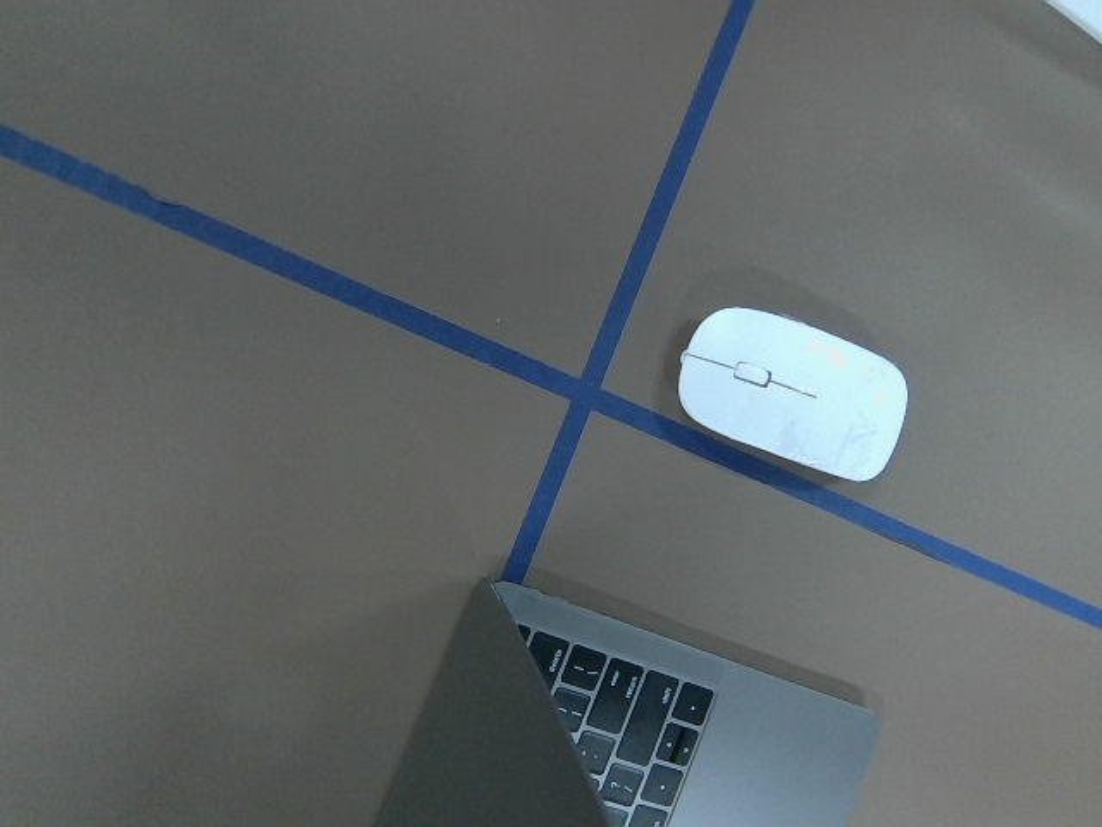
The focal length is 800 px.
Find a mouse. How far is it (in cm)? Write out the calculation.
Location: (775, 383)
Edges: (770, 451), (815, 328)
Size in the image = sqrt((815 - 770)^2 + (451 - 328)^2) = 131 px
Physical size ≈ 5.8 cm
Depth = focal length * physical size / size in the image = 800 * 5.8 / 131 = 35.4 cm
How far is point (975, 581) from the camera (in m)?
0.409
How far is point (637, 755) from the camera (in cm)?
34.9
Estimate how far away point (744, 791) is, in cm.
36.5
